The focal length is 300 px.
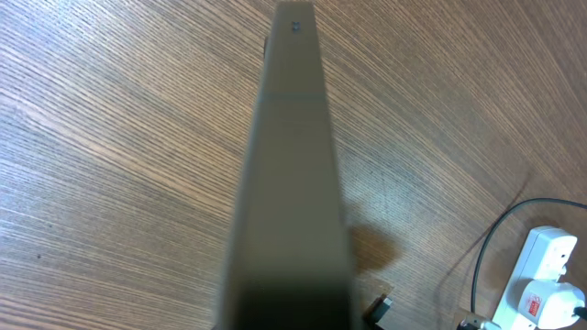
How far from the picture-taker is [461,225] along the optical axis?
0.324 metres

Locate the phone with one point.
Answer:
(293,157)

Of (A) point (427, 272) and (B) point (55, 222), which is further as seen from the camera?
(A) point (427, 272)

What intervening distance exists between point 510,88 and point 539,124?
6.6 cm

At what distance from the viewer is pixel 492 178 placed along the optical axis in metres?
0.315

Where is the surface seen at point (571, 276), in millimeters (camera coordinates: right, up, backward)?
(405, -161, -430)

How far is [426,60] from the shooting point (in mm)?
247

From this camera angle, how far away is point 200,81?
0.201 meters

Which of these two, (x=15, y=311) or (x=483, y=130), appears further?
(x=483, y=130)

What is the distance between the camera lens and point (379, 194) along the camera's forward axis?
0.277 metres

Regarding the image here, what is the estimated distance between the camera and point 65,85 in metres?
0.179

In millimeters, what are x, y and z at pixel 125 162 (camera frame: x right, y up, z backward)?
(-116, 2, -203)

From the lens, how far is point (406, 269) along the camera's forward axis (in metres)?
0.320

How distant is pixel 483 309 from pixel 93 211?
45.9 cm

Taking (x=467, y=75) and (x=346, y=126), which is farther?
(x=467, y=75)

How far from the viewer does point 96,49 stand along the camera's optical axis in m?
0.178

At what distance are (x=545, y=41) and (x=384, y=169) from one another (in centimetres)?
19.7

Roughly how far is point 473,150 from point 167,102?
0.283m
